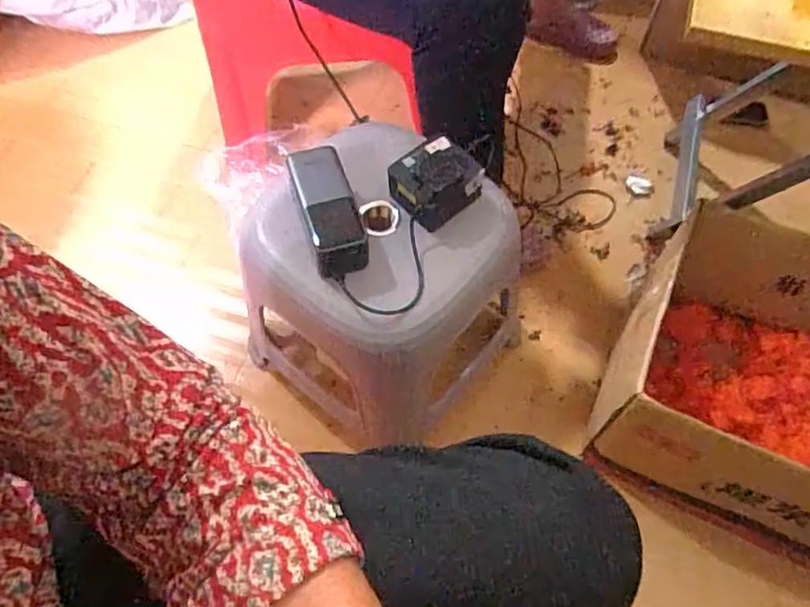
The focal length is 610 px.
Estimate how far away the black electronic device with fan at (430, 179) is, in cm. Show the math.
Endpoints: (400, 206), (468, 153)
Physical span ≈ 9.2 cm
Apparent span = √((468 − 400)² + (206 − 153)²) = 86 px
Depth = focal length × physical span ÷ apparent span = 610 × 9.2 ÷ 86 = 65.3 cm
